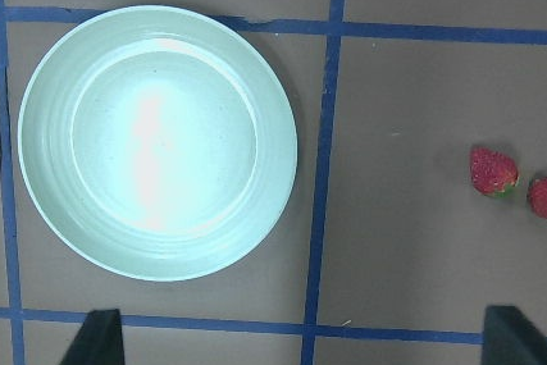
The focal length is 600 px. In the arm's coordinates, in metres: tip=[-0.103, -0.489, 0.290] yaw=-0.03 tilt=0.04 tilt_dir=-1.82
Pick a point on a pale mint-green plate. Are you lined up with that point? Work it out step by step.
Pale mint-green plate: pixel (159, 135)
Spot straight below the gripper: (286, 138)
Gap right in the picture ~ -0.091 m
Gap up in the picture ~ 0.001 m
Picture right, in the arm's axes = (cos(yaw), sin(yaw)) = (cos(-0.03), sin(-0.03)) = (1.000, -0.030)
Picture up, in the arm's axes = (-sin(yaw), cos(yaw)) = (0.030, 1.000)
Move = gap right * picture right + gap up * picture up = -0.091 * (1.000, -0.030) + 0.001 * (0.030, 1.000) = (-0.091, 0.004) m
Goal = tip + move = (-0.103, -0.489) + (-0.091, 0.004) = (-0.194, -0.485) m
Length of the move = sqrt((-0.091)**2 + 0.004**2) = 0.091 m
Lined up (within 0.02 m)? 0.091 >= 0.02, so no
